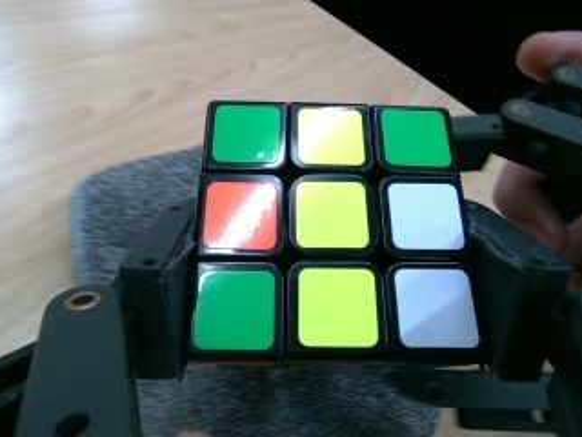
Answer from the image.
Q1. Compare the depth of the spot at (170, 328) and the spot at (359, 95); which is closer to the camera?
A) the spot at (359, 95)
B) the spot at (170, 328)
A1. B

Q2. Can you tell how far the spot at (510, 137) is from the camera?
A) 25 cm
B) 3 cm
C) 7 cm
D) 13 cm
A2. D

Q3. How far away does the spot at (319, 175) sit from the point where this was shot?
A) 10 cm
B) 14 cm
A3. A

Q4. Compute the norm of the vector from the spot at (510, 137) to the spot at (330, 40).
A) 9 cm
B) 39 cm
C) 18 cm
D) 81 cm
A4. B

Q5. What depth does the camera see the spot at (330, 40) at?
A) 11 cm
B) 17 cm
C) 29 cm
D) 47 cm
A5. D

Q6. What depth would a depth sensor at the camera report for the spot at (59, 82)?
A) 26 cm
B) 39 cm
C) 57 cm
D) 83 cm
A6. A

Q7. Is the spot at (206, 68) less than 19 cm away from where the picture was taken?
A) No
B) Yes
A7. A

